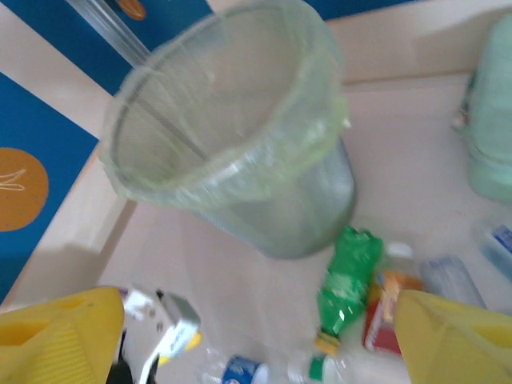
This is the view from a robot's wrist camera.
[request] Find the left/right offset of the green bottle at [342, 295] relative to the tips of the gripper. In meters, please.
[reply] About 0.104 m to the right, I think.
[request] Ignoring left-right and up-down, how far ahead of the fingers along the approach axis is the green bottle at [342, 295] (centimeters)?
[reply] Approximately 22.0 cm.
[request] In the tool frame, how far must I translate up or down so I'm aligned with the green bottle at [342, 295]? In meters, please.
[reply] Shift 0.215 m down.
